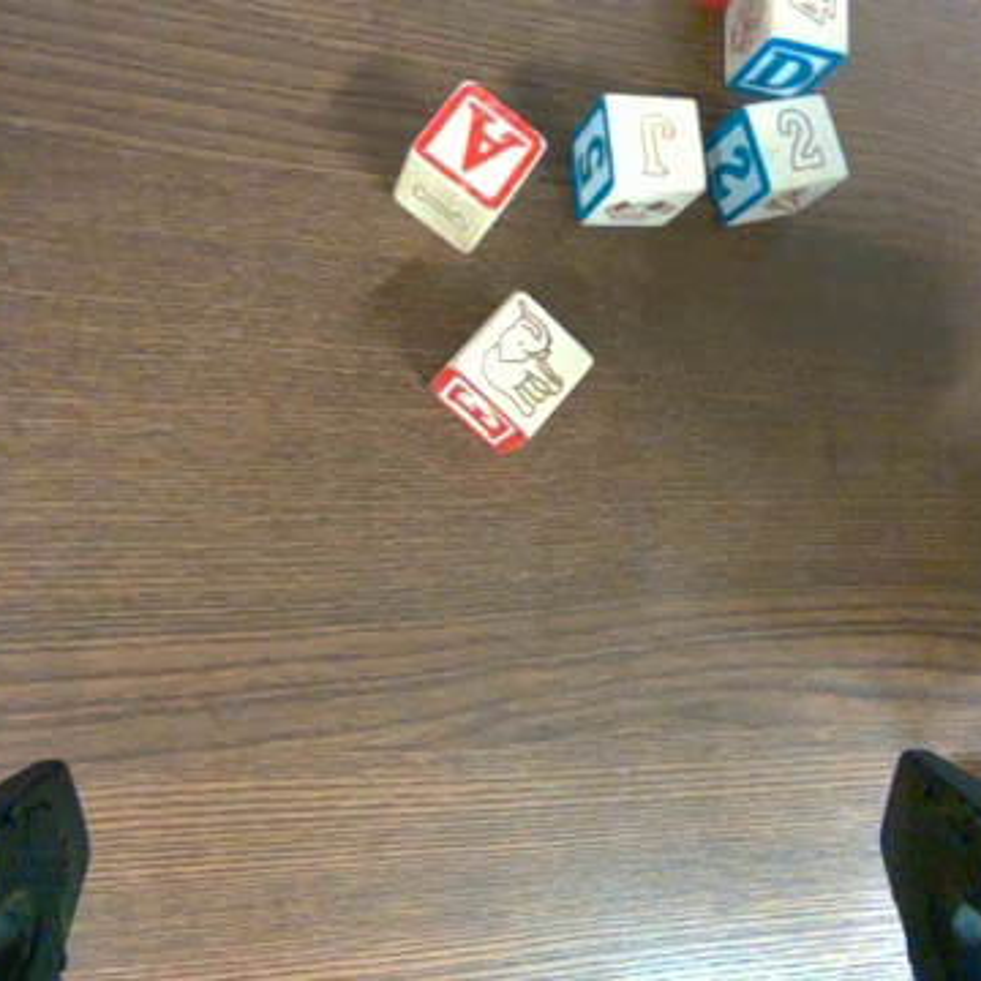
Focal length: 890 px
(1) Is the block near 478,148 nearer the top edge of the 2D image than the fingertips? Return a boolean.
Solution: true
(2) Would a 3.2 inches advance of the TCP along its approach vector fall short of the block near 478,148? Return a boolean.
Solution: true
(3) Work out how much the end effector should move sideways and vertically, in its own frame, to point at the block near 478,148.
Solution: left by 0.1 inches; up by 2.0 inches
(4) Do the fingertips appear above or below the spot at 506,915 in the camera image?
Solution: above
